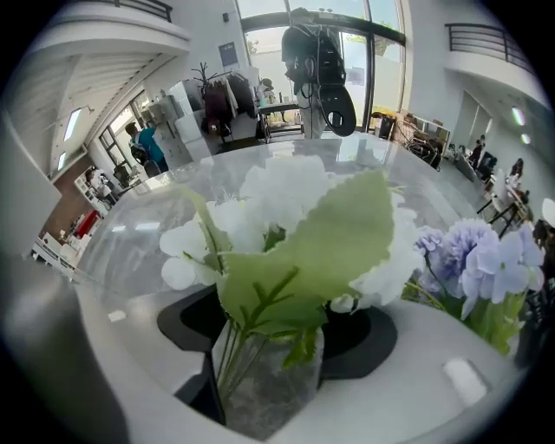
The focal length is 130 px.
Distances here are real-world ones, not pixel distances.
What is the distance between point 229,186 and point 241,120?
285.4 centimetres

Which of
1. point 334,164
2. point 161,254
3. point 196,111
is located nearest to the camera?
point 161,254

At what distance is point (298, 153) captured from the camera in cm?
29.8

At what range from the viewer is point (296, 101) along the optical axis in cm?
164.0

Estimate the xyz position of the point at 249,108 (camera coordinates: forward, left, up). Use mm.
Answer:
(1986, 475, 2015)

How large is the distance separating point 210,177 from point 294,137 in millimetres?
2667

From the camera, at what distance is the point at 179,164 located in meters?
2.602

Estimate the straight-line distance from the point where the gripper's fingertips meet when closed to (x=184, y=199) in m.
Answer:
0.255

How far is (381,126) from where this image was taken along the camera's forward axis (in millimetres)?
2087

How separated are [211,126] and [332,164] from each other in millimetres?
2426

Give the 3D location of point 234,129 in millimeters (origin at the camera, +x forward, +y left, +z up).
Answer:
(2429, 865, 1888)

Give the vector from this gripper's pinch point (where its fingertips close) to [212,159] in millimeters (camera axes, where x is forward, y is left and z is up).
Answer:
(267, 193, 240)

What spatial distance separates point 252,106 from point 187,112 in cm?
128.0

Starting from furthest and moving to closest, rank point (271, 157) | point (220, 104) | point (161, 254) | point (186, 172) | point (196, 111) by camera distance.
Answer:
point (196, 111)
point (220, 104)
point (186, 172)
point (271, 157)
point (161, 254)

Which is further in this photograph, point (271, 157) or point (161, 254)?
point (271, 157)

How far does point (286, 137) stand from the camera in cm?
246.0

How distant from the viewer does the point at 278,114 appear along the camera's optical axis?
2.095 metres

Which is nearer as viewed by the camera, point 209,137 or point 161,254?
point 161,254

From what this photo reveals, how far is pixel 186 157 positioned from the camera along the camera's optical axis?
8.154 ft

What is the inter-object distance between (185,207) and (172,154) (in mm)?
3413

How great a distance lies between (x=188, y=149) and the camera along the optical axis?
2.297 meters

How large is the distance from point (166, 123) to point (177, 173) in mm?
2978

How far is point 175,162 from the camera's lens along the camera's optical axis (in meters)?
2.558

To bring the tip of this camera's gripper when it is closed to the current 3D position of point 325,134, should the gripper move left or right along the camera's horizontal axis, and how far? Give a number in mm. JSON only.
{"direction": "right", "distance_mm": 1111}

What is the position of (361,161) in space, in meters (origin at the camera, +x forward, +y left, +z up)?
(0.245, -0.189, 0.124)
